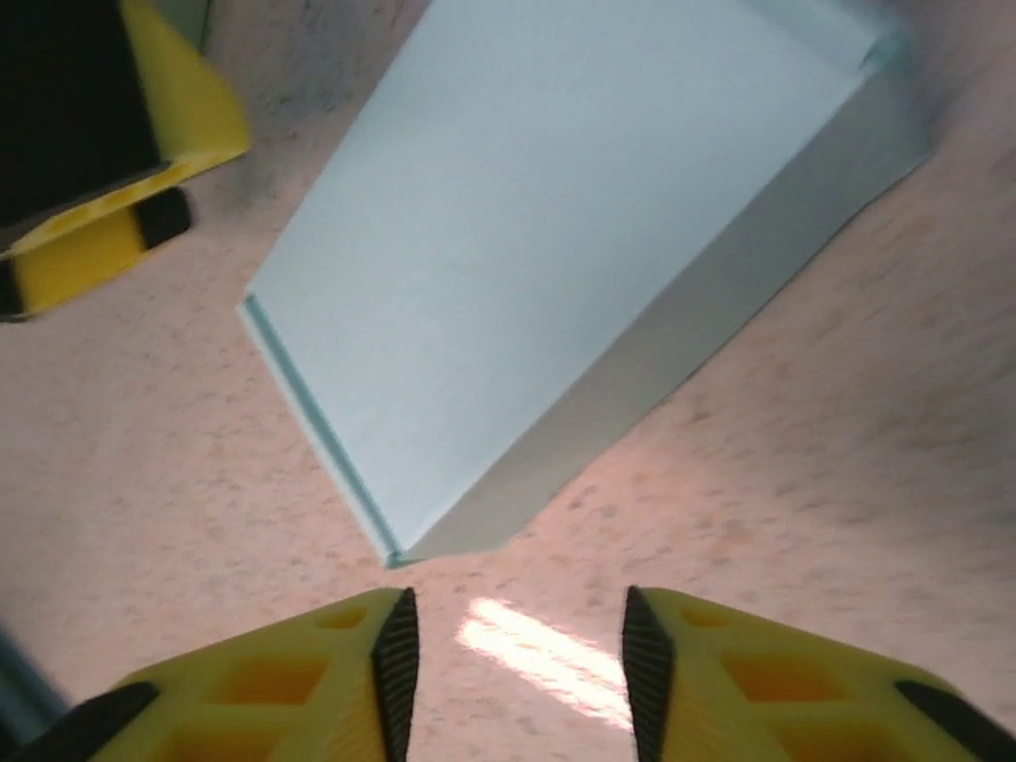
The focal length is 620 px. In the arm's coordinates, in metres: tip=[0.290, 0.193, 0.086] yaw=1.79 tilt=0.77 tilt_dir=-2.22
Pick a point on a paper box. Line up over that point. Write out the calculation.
Paper box: at (573, 189)
Where the gripper would land: (679, 547)
Offset right in the picture ≈ -0.006 m
Offset up in the picture ≈ 0.079 m
Picture right, in the arm's axes = (cos(yaw), sin(yaw)) = (cos(1.79), sin(1.79)) = (-0.217, 0.976)
Picture up, in the arm's axes = (-sin(yaw), cos(yaw)) = (-0.976, -0.217)
Move = offset right × picture right + offset up × picture up = -0.006 × (-0.217, 0.976) + 0.079 × (-0.976, -0.217) = (-0.076, -0.023) m
Target = tip + move = (0.290, 0.193) + (-0.076, -0.023) = (0.214, 0.170) m
Length of the move = √((-0.076)² + (-0.023)²) = 0.079 m
Already lined up (within 0.02 m)? 0.079 ≥ 0.02, so no
